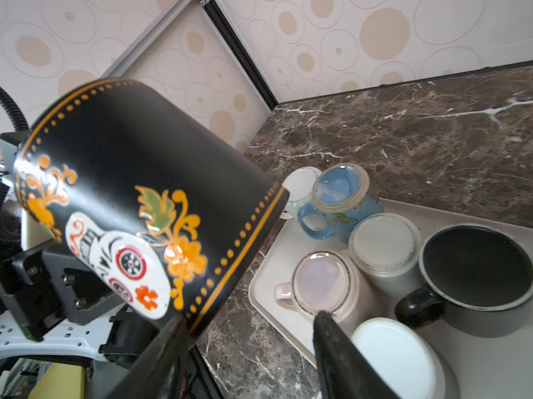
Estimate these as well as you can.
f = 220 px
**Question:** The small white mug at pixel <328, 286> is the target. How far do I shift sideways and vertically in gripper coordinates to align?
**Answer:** right: 9.0 cm / down: 11.2 cm

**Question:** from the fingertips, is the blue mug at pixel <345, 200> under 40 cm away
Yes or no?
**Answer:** yes

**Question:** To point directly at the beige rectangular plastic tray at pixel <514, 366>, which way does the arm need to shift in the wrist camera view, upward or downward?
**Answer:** down

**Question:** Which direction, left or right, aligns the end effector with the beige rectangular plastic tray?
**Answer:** right

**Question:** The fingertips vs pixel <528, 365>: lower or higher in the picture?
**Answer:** higher

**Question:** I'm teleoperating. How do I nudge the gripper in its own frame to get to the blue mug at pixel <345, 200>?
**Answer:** right: 13.2 cm / down: 5.2 cm / forward: 20.6 cm

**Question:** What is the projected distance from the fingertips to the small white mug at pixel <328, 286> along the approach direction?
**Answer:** 12.3 cm

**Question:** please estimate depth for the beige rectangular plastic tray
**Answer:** 21.8 cm

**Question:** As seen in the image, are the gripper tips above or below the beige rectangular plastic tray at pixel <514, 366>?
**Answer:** above

